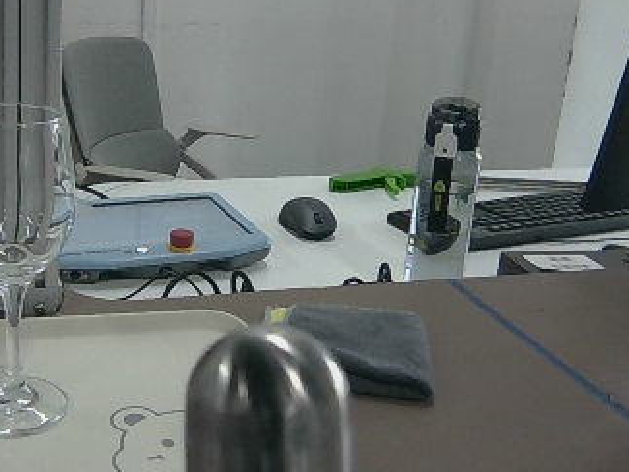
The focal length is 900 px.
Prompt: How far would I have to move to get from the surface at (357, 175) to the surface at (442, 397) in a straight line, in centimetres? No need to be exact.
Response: Looks like 91 centimetres.

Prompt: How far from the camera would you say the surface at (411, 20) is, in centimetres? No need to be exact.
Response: I'd estimate 288 centimetres.

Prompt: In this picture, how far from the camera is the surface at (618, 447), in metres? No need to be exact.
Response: The depth is 0.62 metres.

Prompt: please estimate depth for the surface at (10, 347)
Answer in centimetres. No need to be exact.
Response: Around 55 centimetres.

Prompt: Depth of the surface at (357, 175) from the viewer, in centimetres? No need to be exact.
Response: Maybe 154 centimetres.

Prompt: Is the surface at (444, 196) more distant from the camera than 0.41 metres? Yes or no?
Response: Yes.

